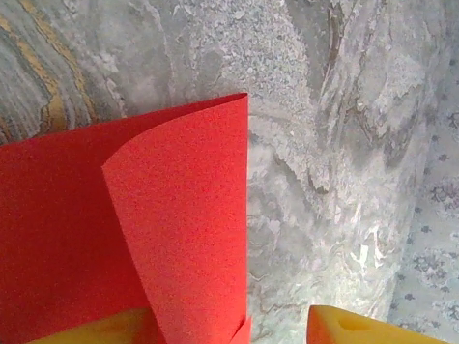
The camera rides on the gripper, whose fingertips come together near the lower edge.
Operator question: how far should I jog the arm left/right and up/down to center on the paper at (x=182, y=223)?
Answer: 0.015 m left, then 0.009 m up.
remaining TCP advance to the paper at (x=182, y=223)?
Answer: 0.035 m.
